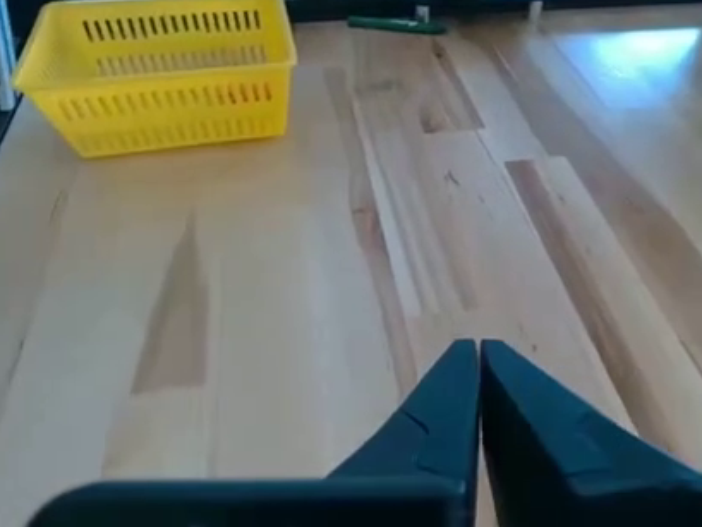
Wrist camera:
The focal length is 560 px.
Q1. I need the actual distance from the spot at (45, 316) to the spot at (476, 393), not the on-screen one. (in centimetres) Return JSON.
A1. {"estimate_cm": 26.7}

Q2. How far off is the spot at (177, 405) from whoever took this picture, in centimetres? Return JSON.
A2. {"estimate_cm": 25.1}

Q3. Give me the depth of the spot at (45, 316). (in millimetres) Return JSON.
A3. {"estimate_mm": 290}

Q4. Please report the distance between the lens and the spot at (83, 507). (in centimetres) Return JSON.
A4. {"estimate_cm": 3.8}

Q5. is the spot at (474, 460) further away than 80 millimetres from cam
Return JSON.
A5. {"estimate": false}

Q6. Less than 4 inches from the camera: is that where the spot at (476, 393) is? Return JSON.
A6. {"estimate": true}

